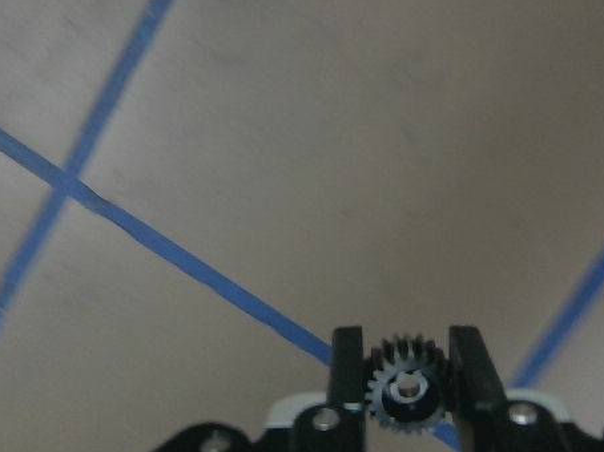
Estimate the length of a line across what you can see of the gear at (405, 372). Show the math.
Physical size: about 2.1 cm
Opposite edges: (404, 430), (407, 336)
Size in pixels = sqrt((407 - 404)^2 + (430 - 336)^2) = 94 px
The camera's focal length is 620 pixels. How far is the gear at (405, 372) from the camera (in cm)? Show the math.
Depth = focal length * physical size / size in pixels = 620 * 2.1 / 94 = 13.9 cm
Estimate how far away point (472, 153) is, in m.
0.286
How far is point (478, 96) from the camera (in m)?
0.282
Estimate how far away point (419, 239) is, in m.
0.294
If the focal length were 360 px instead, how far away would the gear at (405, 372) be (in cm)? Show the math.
Depth = focal length * physical size / size in pixels = 360 * 2.1 / 94 = 8.0 cm
